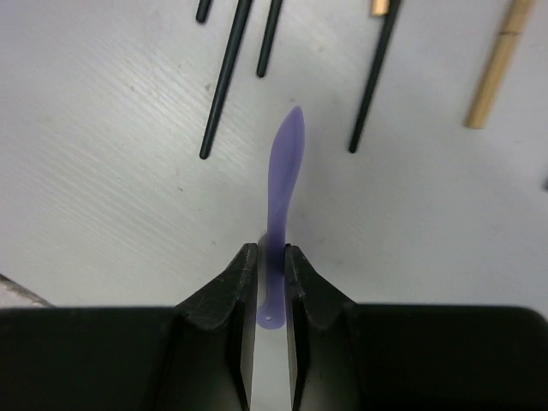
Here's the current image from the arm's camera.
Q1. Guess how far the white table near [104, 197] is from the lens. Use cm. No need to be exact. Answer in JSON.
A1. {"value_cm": 18}

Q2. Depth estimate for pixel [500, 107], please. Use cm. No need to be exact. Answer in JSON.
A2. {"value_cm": 16}

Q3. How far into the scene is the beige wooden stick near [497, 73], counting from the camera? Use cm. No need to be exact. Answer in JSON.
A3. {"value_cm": 15}

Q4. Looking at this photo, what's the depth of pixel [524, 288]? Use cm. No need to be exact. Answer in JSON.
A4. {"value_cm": 19}

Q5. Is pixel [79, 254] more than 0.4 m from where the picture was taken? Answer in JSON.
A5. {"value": false}

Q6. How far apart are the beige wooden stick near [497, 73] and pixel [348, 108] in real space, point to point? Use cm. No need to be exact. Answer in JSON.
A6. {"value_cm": 7}

